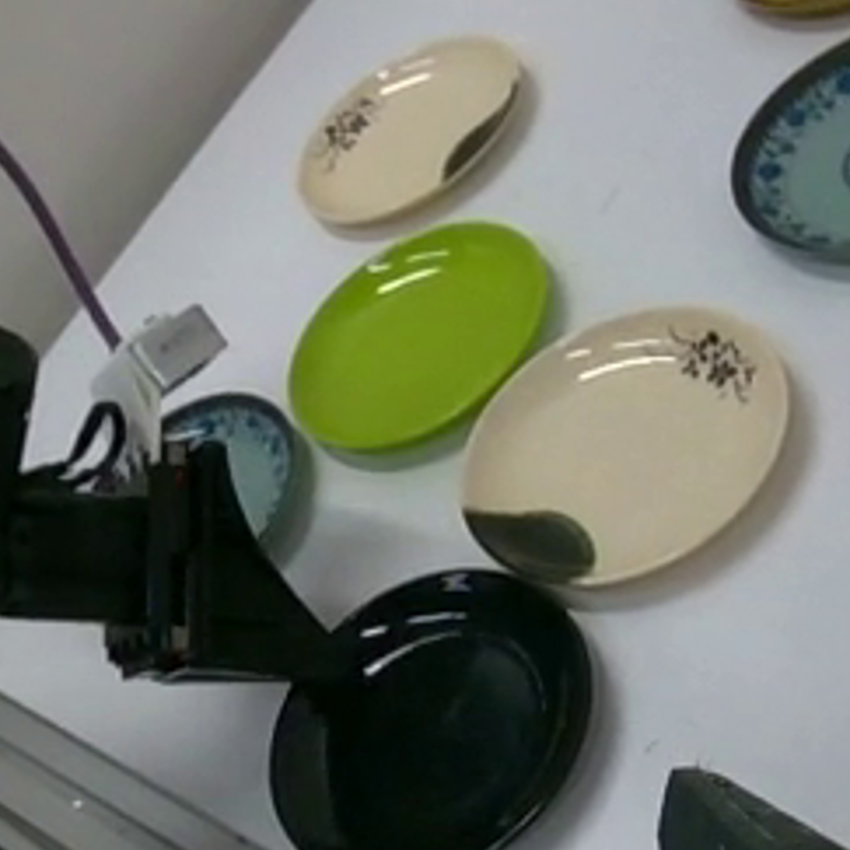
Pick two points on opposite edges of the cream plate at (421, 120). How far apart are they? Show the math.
Physical size ≈ 14.9 cm
Edge pixels: (312, 211), (506, 50)
Apparent size = √((506 − 312)² + (211 − 50)²) = 252 px
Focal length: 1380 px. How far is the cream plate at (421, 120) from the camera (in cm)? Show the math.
Distance = focal length × physical size / apparent size = 1380 × 14.9 / 252 = 81.6 cm
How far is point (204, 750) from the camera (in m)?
0.664
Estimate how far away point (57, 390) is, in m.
0.909
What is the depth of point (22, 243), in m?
0.969
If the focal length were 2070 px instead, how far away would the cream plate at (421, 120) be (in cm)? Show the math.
Distance = focal length × physical size / apparent size = 2070 × 14.9 / 252 = 122.4 cm
